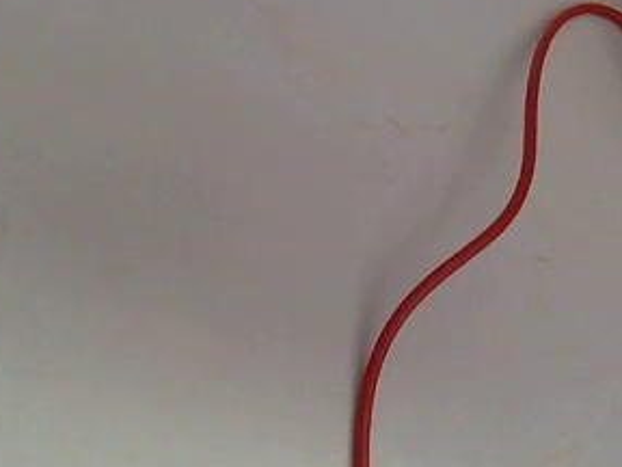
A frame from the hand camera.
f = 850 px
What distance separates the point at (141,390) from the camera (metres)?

Approximately 0.166 metres.

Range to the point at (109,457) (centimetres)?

It's roughly 16.0 centimetres from the lens.

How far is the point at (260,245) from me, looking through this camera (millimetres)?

188 millimetres.

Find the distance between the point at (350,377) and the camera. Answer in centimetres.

Approximately 18.9 centimetres.

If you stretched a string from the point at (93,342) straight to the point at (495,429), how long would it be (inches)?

Roughly 3.9 inches.

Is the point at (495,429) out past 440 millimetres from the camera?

No.

